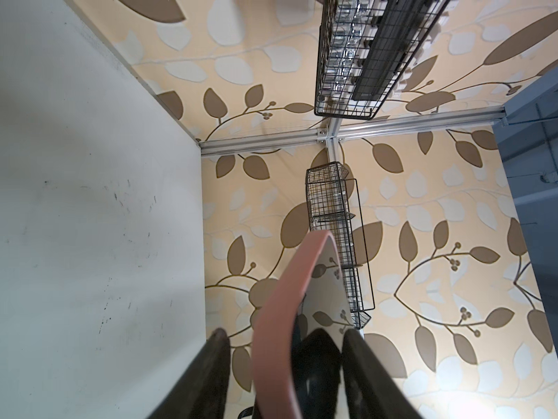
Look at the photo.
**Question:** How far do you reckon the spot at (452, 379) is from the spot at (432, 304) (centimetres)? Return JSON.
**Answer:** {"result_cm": 18.1}

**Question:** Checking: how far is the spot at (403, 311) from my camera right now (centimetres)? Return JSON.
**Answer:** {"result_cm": 64.7}

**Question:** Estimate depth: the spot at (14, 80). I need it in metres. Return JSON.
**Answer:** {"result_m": 0.241}

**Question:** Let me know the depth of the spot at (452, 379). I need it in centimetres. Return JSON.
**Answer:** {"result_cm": 60.9}

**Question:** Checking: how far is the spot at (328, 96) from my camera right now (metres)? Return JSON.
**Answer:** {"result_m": 0.314}

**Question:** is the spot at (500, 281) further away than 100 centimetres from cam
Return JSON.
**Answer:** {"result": false}

